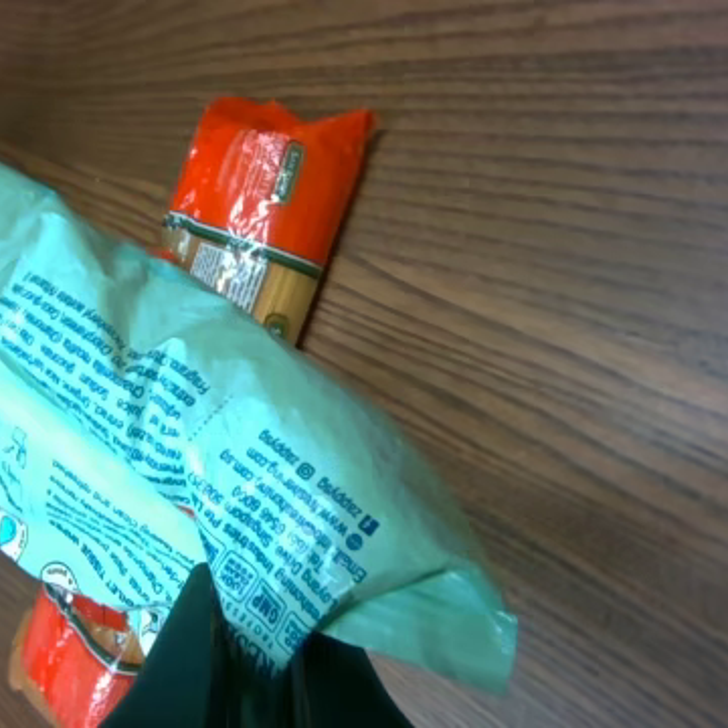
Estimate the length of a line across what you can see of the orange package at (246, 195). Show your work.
True span ~ 6.9 cm
Opposite edges: (183, 172), (337, 229)
Apparent span = sqrt((337 - 183)**2 + (229 - 172)**2) = 164 px
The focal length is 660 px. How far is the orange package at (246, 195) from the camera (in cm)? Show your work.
Distance = focal length * true span / apparent span = 660 * 6.9 / 164 = 27.8 cm
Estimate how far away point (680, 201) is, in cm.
20.5
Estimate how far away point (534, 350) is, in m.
0.224
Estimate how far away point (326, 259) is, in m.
0.273
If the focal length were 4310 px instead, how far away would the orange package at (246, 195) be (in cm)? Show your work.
Distance = focal length * true span / apparent span = 4310 * 6.9 / 164 = 181.3 cm
